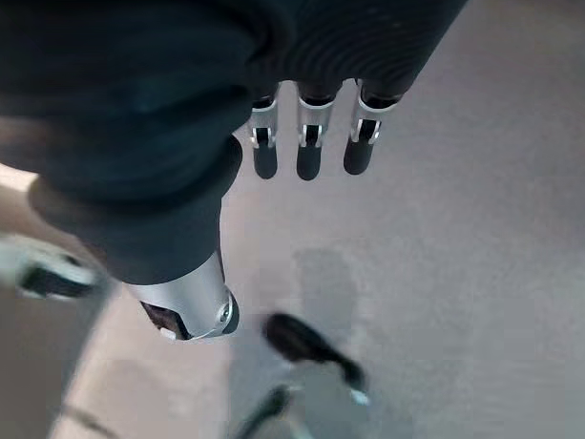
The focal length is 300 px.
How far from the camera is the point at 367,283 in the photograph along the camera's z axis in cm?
54.6

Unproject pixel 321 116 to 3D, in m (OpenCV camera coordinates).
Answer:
(0.015, -0.055, 0.168)

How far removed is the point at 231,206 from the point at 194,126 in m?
0.559

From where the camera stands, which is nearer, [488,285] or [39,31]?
[39,31]

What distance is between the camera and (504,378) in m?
0.483

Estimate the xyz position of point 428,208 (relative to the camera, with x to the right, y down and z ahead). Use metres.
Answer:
(0.250, -0.019, 0.576)

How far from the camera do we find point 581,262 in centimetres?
52.5

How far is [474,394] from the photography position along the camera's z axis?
1.574 feet

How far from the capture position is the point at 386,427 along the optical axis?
477 mm

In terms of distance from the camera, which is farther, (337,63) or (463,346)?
(463,346)

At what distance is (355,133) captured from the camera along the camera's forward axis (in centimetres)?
16.4

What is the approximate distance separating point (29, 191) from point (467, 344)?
593 millimetres

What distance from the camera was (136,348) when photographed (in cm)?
55.3

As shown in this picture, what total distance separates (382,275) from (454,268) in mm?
122

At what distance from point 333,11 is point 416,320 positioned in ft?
1.777

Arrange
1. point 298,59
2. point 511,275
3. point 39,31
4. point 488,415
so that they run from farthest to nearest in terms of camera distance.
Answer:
point 511,275, point 488,415, point 298,59, point 39,31

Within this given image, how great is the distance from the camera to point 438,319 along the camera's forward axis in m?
0.517

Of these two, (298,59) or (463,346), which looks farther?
(463,346)

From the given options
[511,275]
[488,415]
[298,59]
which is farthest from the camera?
[511,275]

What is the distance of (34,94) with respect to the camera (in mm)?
53

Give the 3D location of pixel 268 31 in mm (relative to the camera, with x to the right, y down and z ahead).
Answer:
(-5, -39, 65)

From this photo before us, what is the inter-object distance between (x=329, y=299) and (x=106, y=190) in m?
0.509

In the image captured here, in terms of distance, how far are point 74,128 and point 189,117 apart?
0.022 metres
